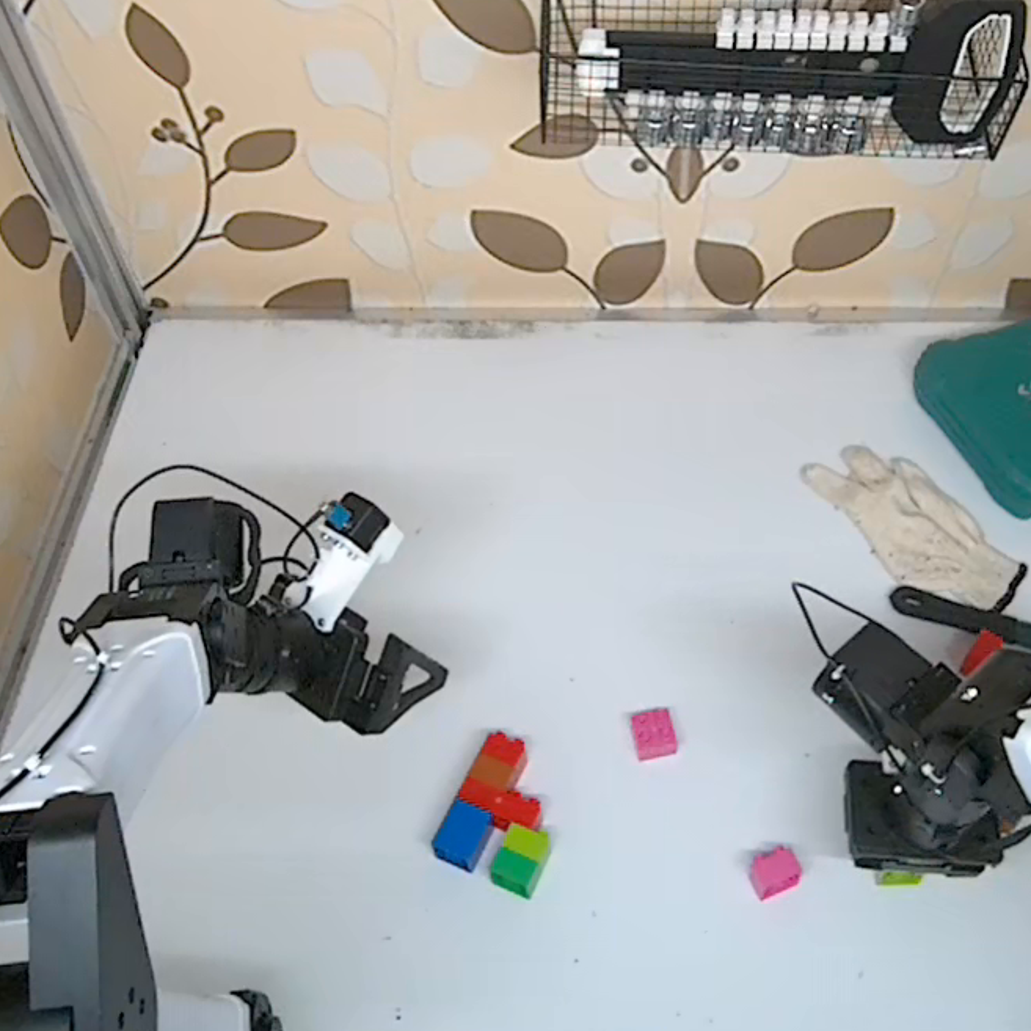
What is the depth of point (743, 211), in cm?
115.2
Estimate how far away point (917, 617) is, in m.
0.998
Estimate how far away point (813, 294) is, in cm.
124.1
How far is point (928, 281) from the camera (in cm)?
123.1
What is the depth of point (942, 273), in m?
1.230
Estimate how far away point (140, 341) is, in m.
1.231
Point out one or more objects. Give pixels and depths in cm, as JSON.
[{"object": "dark green lego brick", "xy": [513, 871], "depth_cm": 84.5}, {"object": "dark blue lego brick", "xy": [463, 835], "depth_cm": 87.9}, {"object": "white work glove", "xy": [918, 532], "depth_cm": 104.5}]
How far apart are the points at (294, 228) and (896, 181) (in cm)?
60.8
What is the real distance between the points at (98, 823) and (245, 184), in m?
0.806
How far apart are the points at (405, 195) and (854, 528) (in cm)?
54.4
